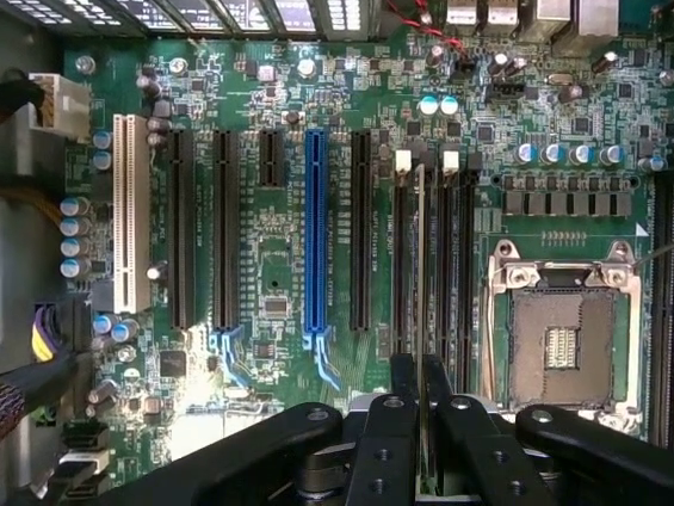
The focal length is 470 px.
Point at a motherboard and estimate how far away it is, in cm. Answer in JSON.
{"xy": [298, 214], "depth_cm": 21.7}
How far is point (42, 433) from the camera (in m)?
0.20
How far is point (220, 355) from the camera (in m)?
0.22
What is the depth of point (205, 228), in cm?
21.6
